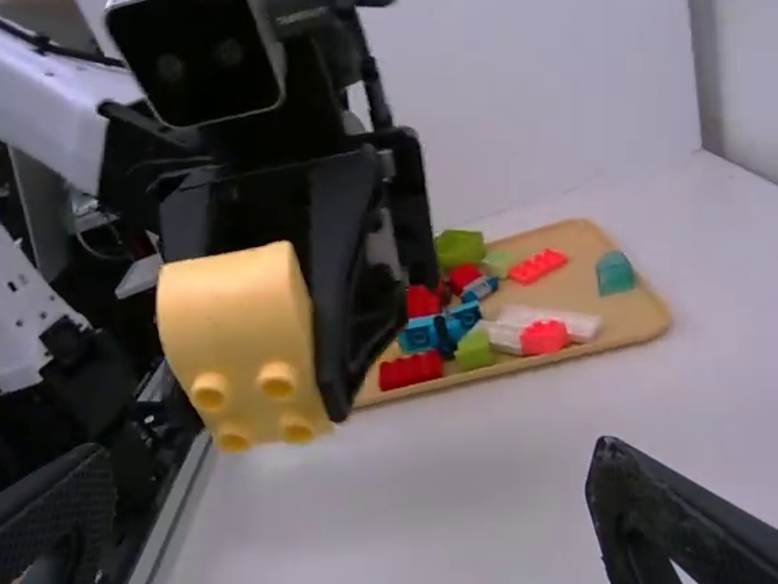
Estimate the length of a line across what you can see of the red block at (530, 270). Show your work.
Real size ~ 6.6 cm
Endpoints: (514, 279), (561, 254)
Size in pixels = sqrt((561 - 514)**2 + (279 - 254)**2) = 53 px
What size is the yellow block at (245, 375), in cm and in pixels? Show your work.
Real size ~ 4.7 cm
Endpoints: (222, 255), (259, 443)
Size in pixels = sqrt((259 - 222)**2 + (443 - 255)**2) = 192 px
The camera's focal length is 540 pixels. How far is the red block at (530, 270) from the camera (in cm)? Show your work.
Depth = focal length * real size / size in pixels = 540 * 6.6 / 53 = 67.2 cm
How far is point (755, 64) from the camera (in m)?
0.64
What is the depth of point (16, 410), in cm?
39.8
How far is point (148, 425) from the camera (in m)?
0.55
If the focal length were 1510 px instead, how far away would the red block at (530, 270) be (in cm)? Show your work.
Depth = focal length * real size / size in pixels = 1510 * 6.6 / 53 = 188.0 cm
